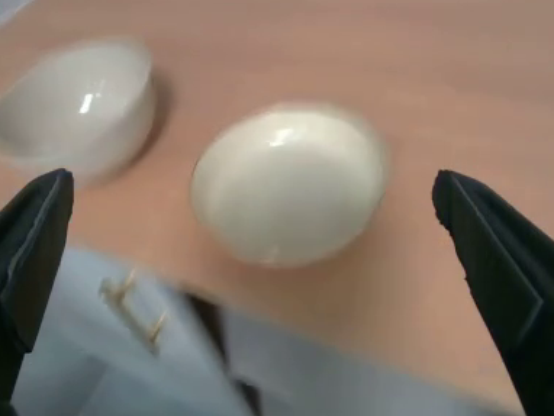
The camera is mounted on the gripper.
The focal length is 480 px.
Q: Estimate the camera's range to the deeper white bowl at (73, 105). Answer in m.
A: approximately 0.459 m
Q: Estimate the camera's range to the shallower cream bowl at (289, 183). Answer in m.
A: approximately 0.351 m
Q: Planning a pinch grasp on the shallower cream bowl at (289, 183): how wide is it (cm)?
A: approximately 13.3 cm
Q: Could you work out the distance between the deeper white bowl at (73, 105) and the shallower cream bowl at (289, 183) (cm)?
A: approximately 23.5 cm
